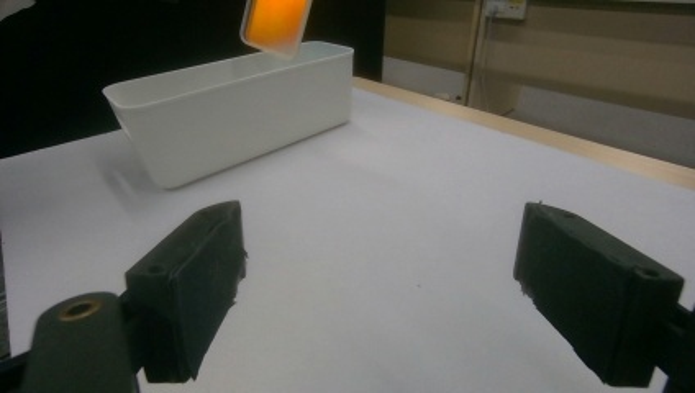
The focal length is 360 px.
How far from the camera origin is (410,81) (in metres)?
2.02

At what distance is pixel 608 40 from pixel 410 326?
1.55m

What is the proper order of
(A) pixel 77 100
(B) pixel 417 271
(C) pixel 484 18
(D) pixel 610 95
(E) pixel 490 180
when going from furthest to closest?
(C) pixel 484 18 > (D) pixel 610 95 > (A) pixel 77 100 > (E) pixel 490 180 > (B) pixel 417 271

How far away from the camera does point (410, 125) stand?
482mm

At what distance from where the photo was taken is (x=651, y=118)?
4.741ft

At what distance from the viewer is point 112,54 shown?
718mm

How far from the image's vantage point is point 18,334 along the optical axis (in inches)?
9.34

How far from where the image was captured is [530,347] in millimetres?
211

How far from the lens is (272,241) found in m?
0.30

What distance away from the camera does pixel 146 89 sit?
396 mm

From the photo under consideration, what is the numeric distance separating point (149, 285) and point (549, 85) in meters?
1.79

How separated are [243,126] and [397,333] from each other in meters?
0.27

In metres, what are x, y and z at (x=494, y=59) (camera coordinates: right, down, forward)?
(0.692, -0.642, 1.666)

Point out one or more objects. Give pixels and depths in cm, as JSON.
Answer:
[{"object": "phone case", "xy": [277, 23], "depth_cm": 39.9}]

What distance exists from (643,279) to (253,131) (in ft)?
1.25

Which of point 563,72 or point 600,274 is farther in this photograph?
point 563,72

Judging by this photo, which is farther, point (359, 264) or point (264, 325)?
point (359, 264)

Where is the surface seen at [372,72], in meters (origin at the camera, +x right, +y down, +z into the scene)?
(0.096, -0.457, 1.319)
